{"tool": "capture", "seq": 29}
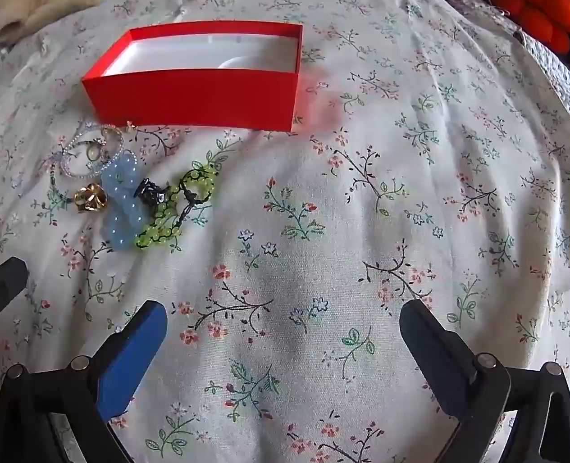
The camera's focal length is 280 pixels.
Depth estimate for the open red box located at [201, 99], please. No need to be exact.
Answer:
0.19 meters
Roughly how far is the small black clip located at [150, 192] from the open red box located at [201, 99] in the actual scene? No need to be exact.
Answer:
0.08 meters
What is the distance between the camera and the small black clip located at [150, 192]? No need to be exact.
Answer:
0.18 meters
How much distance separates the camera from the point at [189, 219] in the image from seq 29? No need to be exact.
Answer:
0.18 meters
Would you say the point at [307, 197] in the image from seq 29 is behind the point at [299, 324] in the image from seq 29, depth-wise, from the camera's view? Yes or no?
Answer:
Yes
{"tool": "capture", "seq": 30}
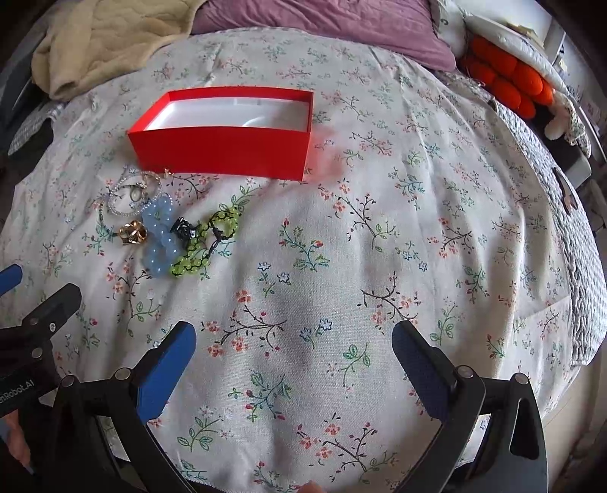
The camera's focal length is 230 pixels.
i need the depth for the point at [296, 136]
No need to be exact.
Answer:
0.17 meters
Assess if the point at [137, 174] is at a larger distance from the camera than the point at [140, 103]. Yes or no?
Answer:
No
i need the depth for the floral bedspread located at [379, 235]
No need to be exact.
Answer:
0.20 meters
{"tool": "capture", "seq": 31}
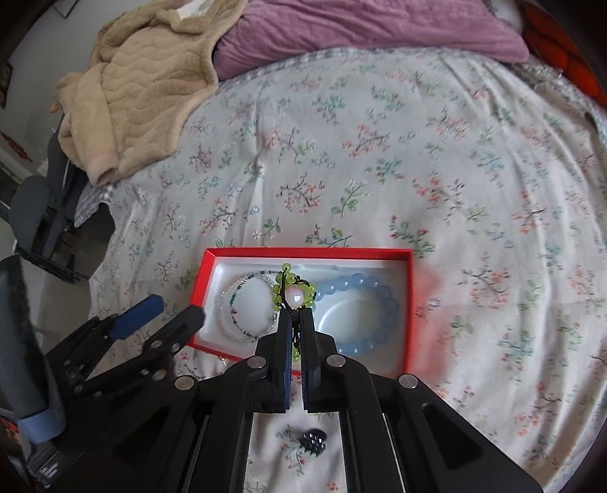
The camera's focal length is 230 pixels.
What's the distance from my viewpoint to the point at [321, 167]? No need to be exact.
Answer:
0.27 meters
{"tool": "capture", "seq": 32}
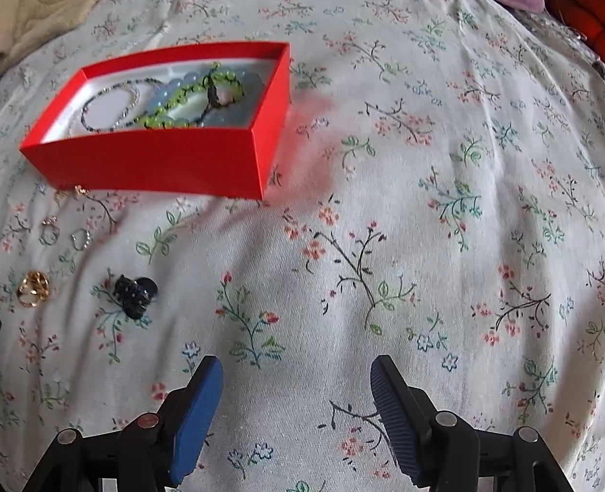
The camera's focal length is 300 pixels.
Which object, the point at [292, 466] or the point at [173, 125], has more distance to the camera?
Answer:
The point at [173, 125]
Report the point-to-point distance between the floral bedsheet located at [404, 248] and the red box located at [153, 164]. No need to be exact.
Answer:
0.15 meters
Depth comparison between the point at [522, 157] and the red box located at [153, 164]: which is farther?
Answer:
The point at [522, 157]
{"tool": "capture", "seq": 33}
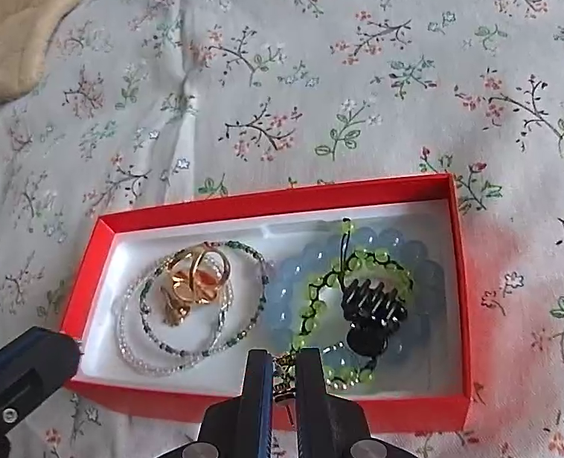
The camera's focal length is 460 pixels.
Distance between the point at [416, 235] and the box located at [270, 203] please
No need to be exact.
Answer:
0.07 meters
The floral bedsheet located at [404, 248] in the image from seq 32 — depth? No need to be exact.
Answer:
0.16 meters
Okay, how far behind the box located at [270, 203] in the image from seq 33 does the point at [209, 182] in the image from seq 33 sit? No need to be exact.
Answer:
0.09 meters
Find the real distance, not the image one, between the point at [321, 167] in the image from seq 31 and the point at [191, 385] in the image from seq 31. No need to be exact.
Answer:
0.26 meters
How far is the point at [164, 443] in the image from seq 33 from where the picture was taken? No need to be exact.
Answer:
0.21 meters
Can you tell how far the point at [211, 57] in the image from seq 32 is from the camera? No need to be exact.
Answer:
0.17 meters
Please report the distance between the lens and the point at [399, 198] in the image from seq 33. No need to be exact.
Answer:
0.19 meters
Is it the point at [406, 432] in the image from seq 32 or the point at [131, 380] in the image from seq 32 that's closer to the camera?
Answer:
The point at [406, 432] in the image from seq 32
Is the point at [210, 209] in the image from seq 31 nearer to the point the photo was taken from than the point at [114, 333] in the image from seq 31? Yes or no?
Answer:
No
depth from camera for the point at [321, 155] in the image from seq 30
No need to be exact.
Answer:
0.24 meters
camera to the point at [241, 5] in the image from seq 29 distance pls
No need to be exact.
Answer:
0.30 meters
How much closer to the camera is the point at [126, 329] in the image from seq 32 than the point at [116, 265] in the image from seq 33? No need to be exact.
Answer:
0.09 meters
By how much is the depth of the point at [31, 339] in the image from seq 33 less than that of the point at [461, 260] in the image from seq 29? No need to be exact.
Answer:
0.03 meters
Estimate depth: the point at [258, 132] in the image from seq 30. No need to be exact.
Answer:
0.17 meters
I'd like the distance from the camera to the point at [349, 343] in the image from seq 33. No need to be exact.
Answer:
0.16 meters
